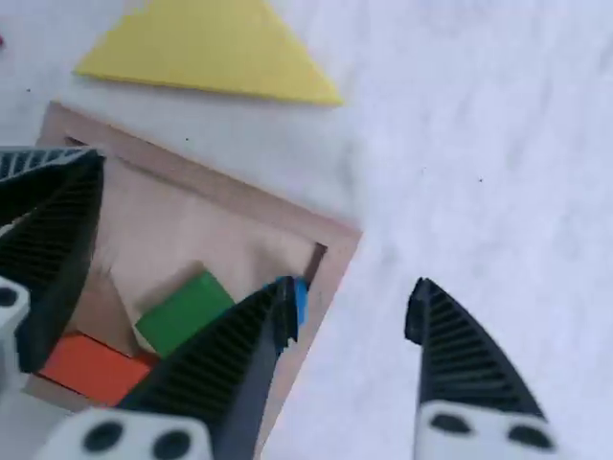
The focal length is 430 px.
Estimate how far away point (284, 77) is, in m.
0.145
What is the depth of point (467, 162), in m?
0.159
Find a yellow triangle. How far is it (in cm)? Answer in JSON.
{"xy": [212, 49], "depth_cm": 14.3}
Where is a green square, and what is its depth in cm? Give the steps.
Location: (187, 307)
Endpoints: (147, 340), (220, 285)
Size in pixels = sqrt((220 - 147)^2 + (340 - 285)^2) = 91 px
True size: about 3.6 cm
Depth = focal length * true size / size in pixels = 430 * 3.6 / 91 = 17.0 cm
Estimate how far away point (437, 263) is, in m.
0.169
